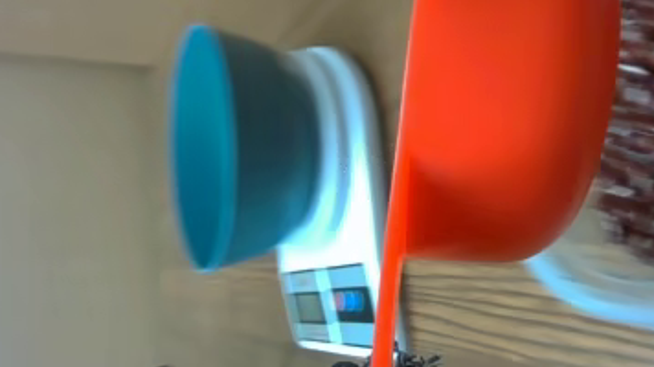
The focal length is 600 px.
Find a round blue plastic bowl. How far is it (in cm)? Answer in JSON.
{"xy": [241, 105], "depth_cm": 33.6}
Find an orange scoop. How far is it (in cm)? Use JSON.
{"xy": [515, 17], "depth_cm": 9.2}
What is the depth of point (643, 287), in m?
0.161
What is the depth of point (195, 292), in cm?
84.5
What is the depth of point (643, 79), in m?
0.179
